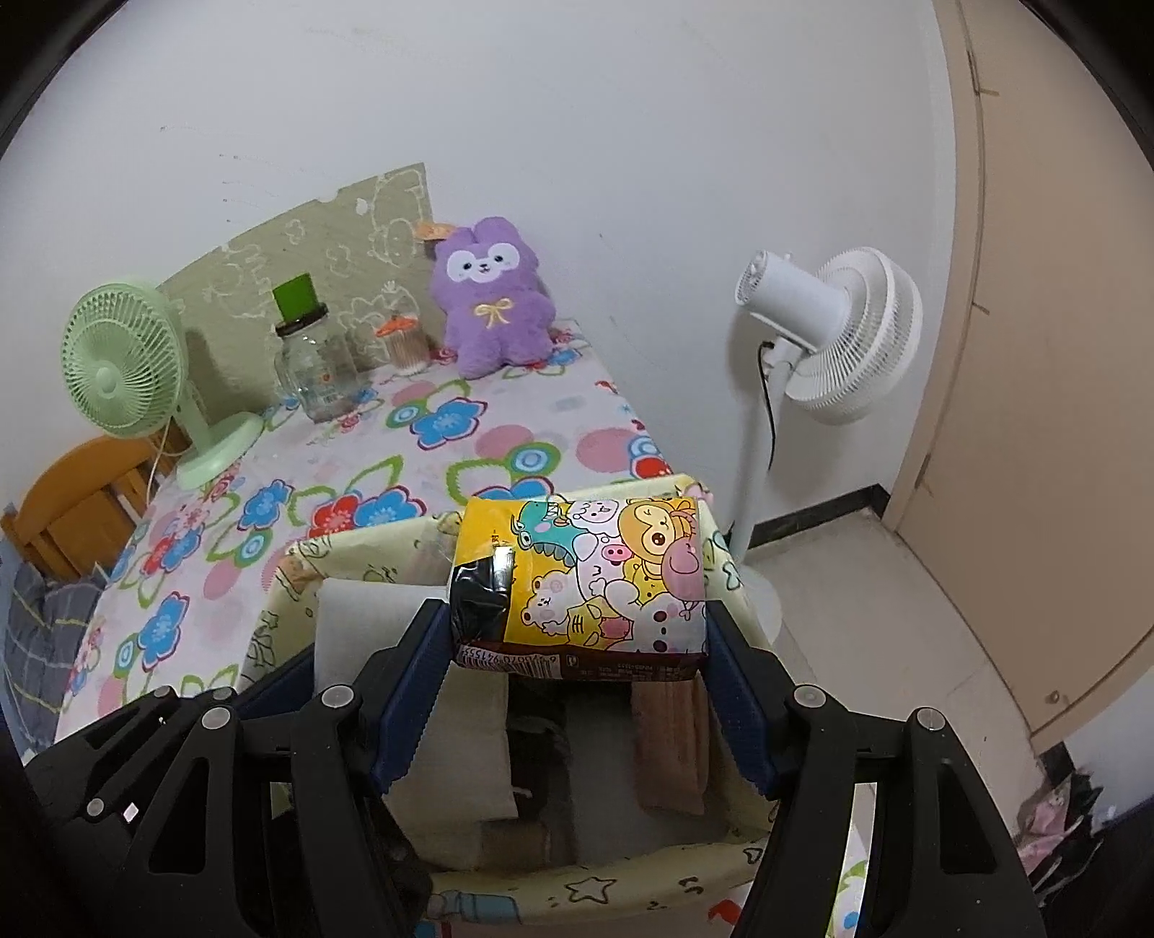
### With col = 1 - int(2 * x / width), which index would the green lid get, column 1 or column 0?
Column 1

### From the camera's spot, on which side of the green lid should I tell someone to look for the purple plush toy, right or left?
Right

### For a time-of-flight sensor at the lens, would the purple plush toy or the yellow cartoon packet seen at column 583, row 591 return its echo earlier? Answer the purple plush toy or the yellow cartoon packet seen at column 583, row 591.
The yellow cartoon packet

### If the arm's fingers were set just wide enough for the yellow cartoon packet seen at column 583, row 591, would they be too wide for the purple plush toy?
No

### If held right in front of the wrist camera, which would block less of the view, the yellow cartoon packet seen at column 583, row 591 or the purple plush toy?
The yellow cartoon packet

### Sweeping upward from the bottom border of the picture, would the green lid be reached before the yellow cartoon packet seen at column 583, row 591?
No

